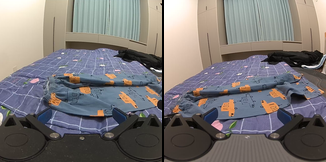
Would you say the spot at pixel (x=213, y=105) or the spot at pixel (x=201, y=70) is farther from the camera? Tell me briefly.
The spot at pixel (x=201, y=70), it's more distant.
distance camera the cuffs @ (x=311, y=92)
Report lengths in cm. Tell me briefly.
Its depth is about 30.3 centimeters.
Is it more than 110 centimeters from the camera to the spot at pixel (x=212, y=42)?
Yep
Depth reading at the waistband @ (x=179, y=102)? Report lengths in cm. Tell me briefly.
It's about 32.5 centimeters away.
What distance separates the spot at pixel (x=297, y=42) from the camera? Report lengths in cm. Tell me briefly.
Roughly 169.6 centimeters from the viewpoint.
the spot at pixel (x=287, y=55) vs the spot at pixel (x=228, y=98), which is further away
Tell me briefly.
The spot at pixel (x=287, y=55) sits farther back.
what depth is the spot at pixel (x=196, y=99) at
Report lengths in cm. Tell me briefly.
I'd estimate 37.6 centimeters.
